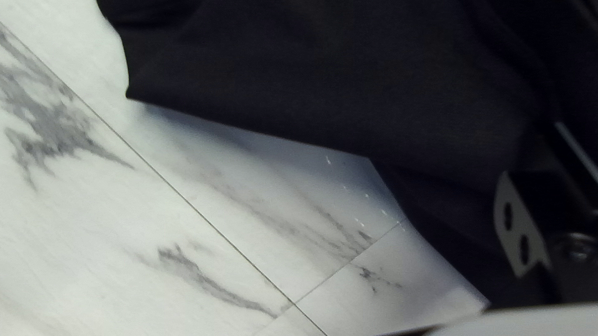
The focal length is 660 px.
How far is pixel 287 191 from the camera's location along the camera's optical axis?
324 mm

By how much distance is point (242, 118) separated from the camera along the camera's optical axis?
0.243 metres

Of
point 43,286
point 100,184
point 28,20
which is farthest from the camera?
point 43,286

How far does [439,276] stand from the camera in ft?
1.101

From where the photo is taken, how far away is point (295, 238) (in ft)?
1.093

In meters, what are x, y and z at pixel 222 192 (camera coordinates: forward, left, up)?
(0.327, 0.038, -0.012)

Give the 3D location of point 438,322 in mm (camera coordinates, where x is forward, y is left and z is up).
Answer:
(346, -73, -81)

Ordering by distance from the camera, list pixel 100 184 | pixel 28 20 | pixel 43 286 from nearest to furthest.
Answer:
pixel 28 20 → pixel 100 184 → pixel 43 286

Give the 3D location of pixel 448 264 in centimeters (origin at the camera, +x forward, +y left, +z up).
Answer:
(33.3, -7.5, -4.9)

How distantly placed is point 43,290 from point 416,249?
0.199 m

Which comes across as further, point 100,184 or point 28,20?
point 100,184

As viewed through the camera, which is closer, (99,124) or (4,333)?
(99,124)

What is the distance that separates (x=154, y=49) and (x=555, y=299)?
0.226 m

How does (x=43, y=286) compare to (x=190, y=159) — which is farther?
(x=43, y=286)

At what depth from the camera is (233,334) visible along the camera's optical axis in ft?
1.175

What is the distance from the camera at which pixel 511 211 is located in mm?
139

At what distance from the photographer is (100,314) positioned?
360 millimetres

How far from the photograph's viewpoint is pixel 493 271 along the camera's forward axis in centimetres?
30.1

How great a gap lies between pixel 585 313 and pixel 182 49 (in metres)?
0.196

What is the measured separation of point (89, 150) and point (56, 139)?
1.7 centimetres

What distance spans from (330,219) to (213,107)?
0.105m

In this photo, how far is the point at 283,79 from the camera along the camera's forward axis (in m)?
0.226
